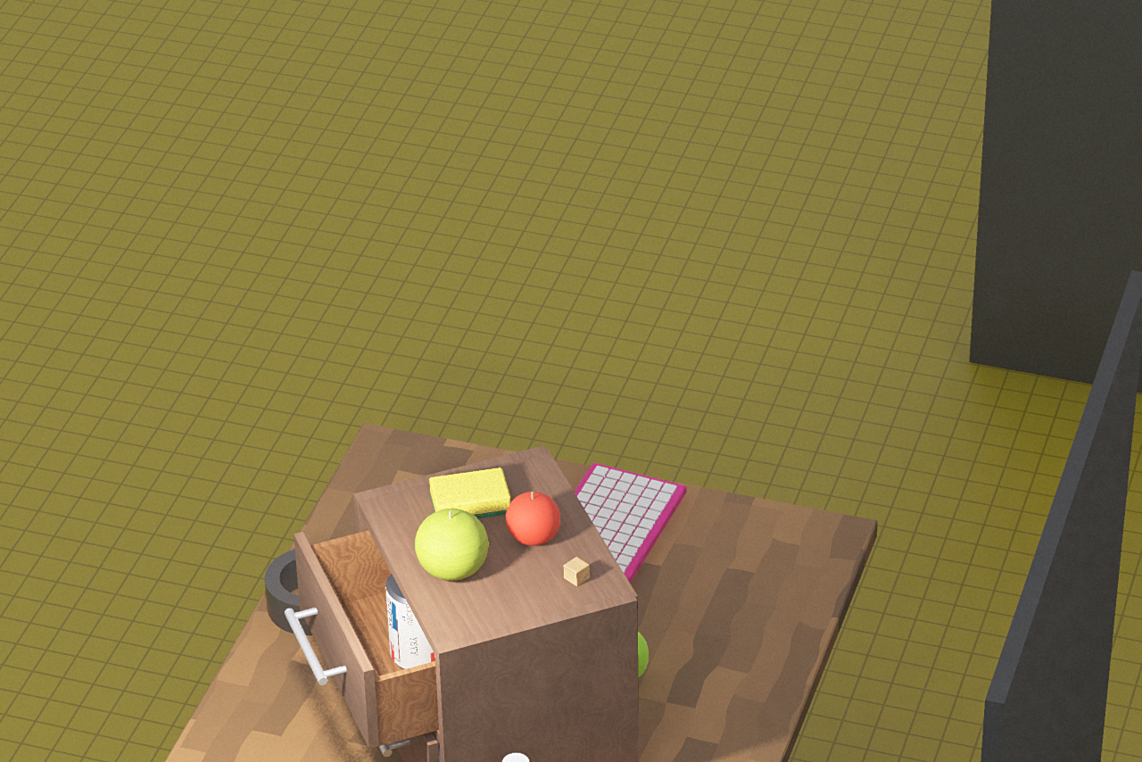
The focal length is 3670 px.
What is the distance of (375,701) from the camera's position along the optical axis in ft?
13.436

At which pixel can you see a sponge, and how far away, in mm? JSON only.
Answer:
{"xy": [472, 492], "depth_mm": 4235}

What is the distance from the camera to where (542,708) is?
164.03 inches

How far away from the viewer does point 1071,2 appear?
549.6 centimetres

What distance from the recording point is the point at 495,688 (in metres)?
4.121

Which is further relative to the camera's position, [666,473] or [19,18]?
[19,18]

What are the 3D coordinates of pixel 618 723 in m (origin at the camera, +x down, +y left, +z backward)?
(0.394, -0.055, -4.226)

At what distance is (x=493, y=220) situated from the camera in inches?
248.22

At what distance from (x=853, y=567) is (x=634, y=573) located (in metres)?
0.275

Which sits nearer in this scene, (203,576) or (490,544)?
(490,544)

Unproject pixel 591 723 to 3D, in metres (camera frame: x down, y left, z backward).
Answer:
(0.393, -0.024, -4.210)

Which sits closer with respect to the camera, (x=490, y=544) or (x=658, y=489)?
(x=490, y=544)

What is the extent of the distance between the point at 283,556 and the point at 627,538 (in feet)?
1.426

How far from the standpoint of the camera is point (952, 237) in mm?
6242

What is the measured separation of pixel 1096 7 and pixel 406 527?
5.747 feet

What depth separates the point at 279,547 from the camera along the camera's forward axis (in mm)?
5630

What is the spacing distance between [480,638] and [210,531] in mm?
1652

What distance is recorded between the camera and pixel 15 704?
536.1cm
